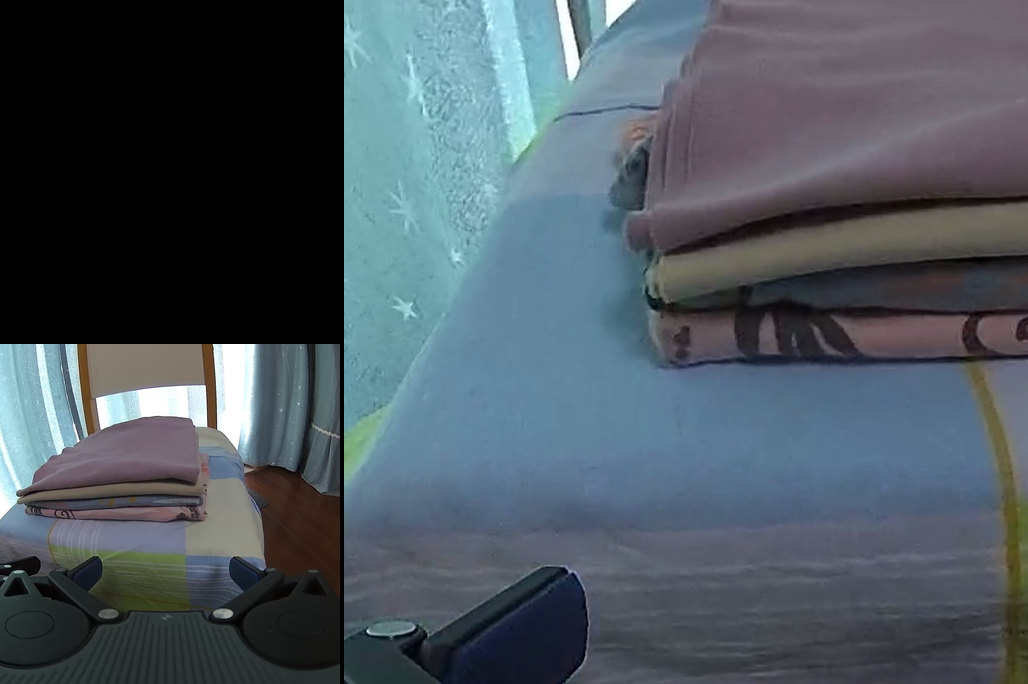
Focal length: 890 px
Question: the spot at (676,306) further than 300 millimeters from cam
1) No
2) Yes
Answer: 1

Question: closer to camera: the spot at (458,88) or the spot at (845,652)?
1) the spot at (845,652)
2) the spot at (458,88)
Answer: 1

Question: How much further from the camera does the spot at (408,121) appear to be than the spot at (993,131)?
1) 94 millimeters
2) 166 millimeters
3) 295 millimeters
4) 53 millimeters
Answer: 3

